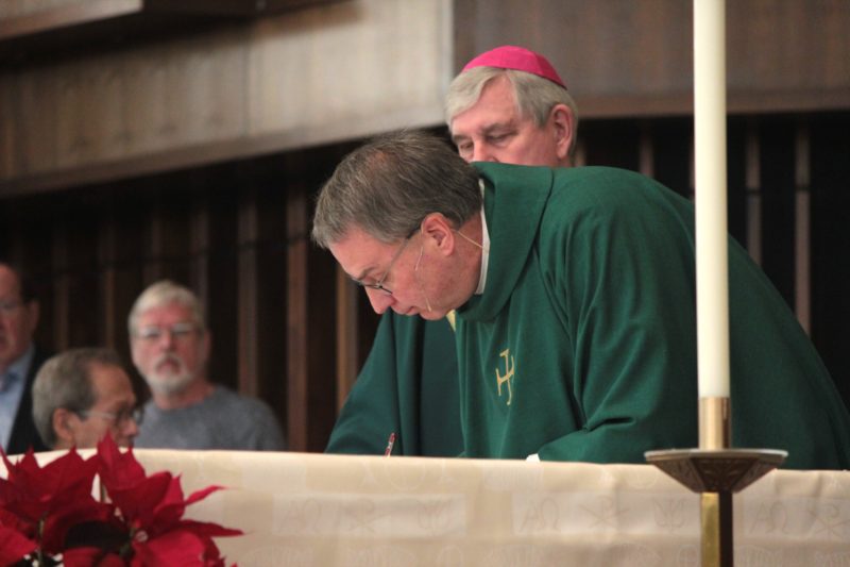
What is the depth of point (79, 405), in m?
9.37
